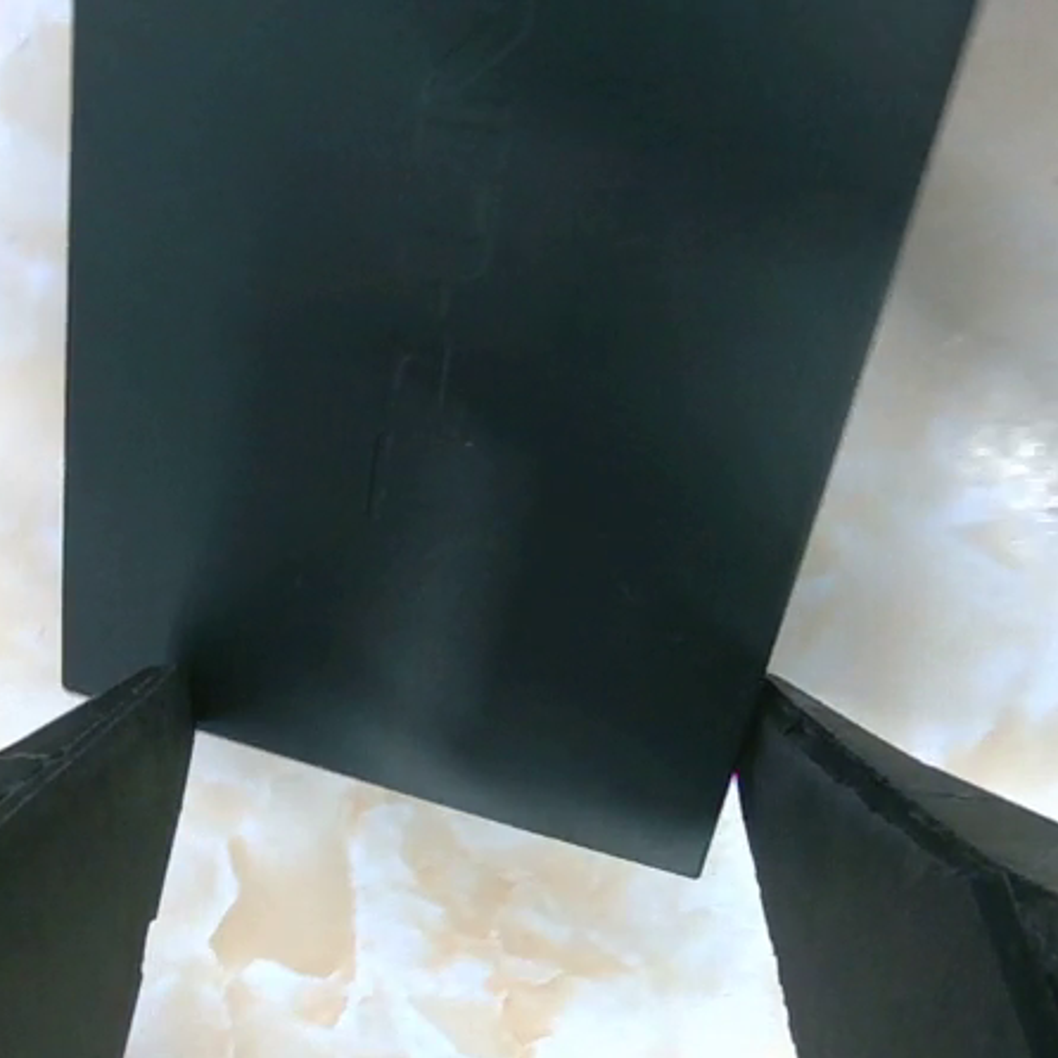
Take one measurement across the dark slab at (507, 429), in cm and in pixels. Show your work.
Physical size ~ 10.0 cm
Edge pixels: (67, 421), (837, 436)
Size in the image = sqrt((837 - 67)**2 + (436 - 421)**2) = 770 px
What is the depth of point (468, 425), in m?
0.130
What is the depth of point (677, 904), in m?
0.173
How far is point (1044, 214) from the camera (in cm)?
12.4
